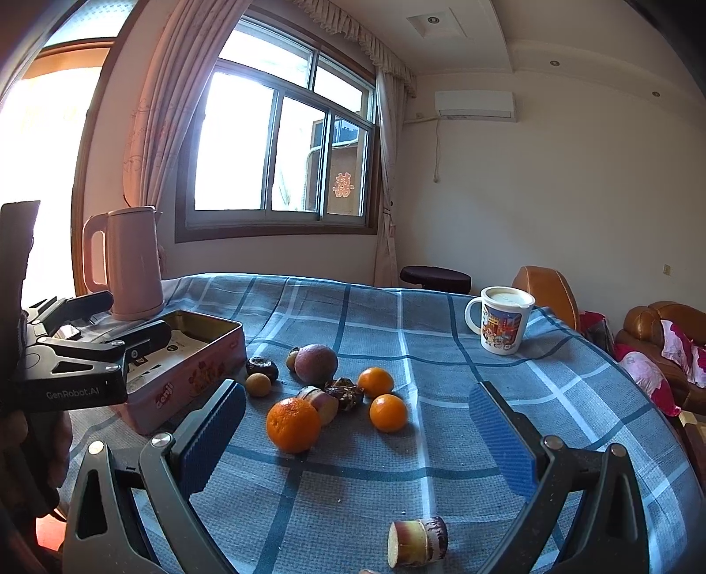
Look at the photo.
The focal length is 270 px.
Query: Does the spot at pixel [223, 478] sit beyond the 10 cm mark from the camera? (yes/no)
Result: Yes.
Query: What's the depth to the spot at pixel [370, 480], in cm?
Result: 18.2
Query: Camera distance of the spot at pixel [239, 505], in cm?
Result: 14.1
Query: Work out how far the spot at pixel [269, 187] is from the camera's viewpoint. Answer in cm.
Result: 151.0
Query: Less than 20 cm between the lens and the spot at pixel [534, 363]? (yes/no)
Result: No.
